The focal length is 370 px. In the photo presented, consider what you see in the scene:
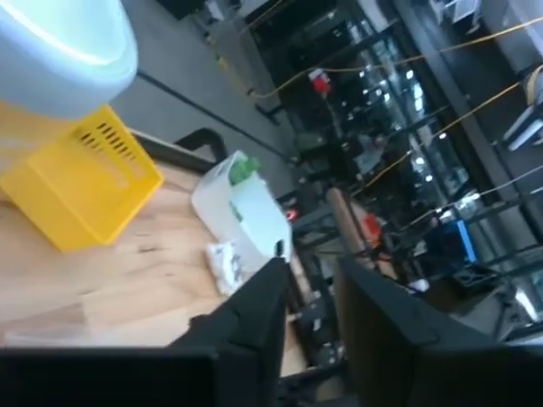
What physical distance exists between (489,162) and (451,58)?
1218mm

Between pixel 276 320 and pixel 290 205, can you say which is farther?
pixel 290 205

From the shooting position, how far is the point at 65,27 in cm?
15.1

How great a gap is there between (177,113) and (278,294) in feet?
9.203

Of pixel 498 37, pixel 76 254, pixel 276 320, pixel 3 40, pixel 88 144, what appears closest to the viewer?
pixel 276 320

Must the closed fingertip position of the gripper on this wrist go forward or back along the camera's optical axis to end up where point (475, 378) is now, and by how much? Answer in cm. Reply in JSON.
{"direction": "back", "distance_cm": 6.7}

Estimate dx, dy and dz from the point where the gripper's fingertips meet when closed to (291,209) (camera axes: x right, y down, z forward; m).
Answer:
(0.130, 0.025, 2.521)

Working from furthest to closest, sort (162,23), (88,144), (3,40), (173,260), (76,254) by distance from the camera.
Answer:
(162,23) > (173,260) > (88,144) > (76,254) > (3,40)

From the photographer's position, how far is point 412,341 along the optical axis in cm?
5.8

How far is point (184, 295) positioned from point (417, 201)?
3.661m

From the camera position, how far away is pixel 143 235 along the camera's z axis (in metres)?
0.473

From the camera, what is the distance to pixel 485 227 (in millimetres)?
3589

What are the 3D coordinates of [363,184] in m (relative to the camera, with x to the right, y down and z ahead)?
(1.004, -0.203, 3.971)

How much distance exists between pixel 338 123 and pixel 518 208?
6.709ft

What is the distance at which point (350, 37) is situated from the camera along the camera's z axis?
441.5 cm

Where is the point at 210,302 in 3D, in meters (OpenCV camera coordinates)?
(-0.088, 0.145, 0.536)

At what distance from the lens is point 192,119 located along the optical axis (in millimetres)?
2896

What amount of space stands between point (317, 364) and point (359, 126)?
3.724 metres

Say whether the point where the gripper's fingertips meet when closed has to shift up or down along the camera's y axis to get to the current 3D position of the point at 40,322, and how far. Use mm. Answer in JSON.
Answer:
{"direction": "down", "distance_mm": 81}

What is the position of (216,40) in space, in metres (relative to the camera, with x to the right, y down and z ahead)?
(-0.629, -1.876, 4.224)

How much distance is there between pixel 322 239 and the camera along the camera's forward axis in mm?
3057

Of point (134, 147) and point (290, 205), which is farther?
point (290, 205)

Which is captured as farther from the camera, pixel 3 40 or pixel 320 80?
pixel 320 80

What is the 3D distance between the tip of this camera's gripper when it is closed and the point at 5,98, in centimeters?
13.6

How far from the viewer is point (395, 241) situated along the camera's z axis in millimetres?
1827

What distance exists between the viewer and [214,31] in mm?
4287

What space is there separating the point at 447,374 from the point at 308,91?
4601 mm
